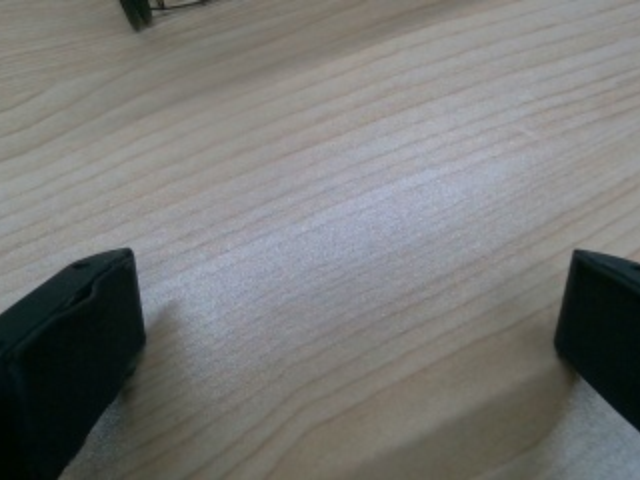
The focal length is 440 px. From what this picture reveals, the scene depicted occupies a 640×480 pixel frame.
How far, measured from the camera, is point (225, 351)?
0.10 metres

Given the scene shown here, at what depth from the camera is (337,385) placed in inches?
3.67

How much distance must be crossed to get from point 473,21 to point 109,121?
0.401 feet

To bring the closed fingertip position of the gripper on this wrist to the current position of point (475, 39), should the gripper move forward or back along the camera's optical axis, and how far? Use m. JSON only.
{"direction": "forward", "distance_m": 0.030}

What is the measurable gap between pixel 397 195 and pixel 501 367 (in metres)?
0.05

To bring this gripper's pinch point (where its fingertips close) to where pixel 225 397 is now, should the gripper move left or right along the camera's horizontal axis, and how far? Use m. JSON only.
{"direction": "left", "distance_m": 0.026}

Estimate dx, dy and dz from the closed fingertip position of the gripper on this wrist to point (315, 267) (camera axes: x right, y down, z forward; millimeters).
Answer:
(-7, -1, -8)

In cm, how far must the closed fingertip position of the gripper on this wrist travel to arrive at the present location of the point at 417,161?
3.7

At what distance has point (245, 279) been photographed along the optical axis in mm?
103

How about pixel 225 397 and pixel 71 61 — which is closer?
pixel 225 397

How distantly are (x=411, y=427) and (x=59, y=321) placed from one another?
0.226 ft

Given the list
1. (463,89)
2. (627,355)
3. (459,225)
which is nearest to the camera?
(627,355)

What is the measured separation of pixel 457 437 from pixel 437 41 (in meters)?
0.12

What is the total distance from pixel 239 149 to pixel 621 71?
121 millimetres

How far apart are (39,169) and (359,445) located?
0.11 meters

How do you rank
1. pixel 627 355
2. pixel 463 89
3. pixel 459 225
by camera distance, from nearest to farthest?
1. pixel 627 355
2. pixel 459 225
3. pixel 463 89

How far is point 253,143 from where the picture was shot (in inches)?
4.80

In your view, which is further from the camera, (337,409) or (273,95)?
(273,95)

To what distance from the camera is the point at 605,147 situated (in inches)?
4.91

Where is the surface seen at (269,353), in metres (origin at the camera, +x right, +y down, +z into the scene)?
(-0.011, 0.025, 0.096)

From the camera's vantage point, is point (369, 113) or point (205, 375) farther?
point (369, 113)

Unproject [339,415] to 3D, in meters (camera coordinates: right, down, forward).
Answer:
(0.004, 0.037, 0.091)

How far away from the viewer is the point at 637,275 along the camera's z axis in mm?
75

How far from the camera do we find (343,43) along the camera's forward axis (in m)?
0.14

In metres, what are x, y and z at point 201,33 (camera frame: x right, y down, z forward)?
(-0.040, -0.069, 0.142)

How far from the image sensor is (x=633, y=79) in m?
0.14

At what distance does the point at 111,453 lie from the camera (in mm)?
86
